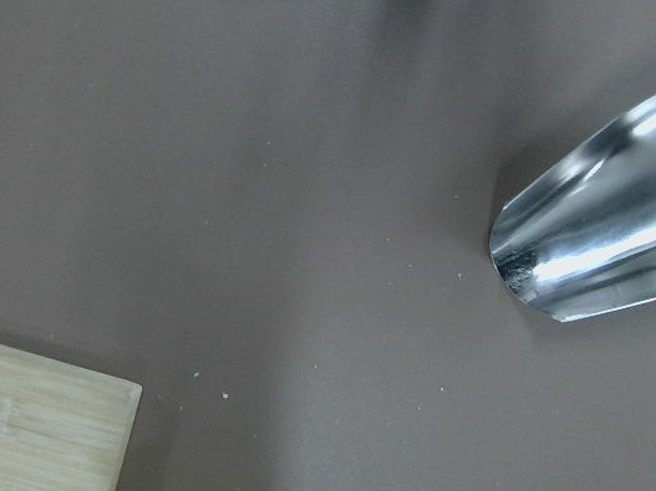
Q: Need depth of the point at (115, 331) from the camera.
Options: 12 in | 19 in
A: 12 in
Q: please estimate depth for the metal scoop @ (627, 236)
Options: 24 in | 5 in | 11 in
A: 11 in
Q: Camera-to-point at (106, 429) range?
Options: 6 in | 12 in
A: 12 in
Q: What distance separates the point at (276, 213) from the metal scoop @ (627, 236)?
Options: 2 in | 1 in | 7 in | 4 in
A: 7 in
Q: Depth estimate for the point at (69, 133), please.
Options: 34 in | 20 in | 12 in
A: 12 in
